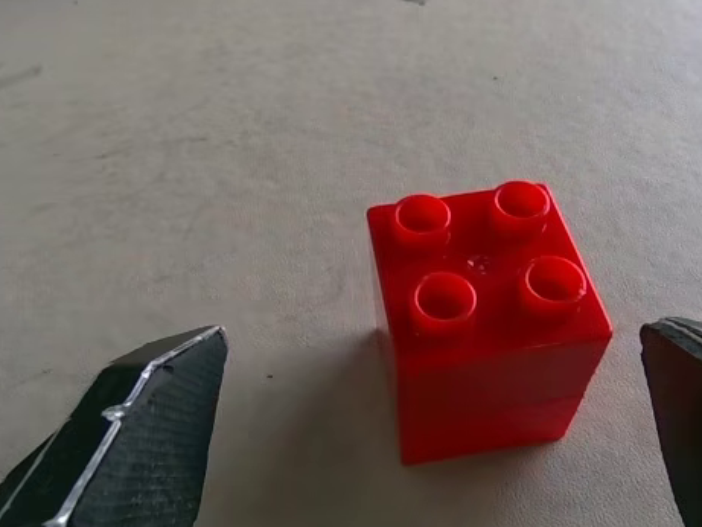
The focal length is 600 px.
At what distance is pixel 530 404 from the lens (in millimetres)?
94

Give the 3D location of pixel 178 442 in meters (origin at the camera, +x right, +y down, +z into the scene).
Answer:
(-0.022, 0.023, 0.079)

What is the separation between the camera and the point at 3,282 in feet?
0.45

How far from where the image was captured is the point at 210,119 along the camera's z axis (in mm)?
168

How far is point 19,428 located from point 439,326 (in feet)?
0.28

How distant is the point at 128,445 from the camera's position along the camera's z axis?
6.7 centimetres

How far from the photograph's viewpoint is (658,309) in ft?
0.39

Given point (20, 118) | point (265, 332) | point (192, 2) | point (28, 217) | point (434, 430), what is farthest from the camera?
point (192, 2)

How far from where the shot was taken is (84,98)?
0.18 m

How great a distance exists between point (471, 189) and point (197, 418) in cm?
8.6

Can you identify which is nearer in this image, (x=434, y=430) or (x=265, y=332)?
(x=434, y=430)

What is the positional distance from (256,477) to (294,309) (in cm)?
3.6

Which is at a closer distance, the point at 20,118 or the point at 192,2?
the point at 20,118

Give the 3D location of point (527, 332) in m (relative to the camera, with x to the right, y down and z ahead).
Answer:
(0.025, 0.010, 0.083)

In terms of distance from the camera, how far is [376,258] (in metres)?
0.09

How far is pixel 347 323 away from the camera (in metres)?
0.12

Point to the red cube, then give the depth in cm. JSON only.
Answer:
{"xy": [489, 319], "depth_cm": 8.5}

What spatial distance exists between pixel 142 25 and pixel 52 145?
0.190 ft
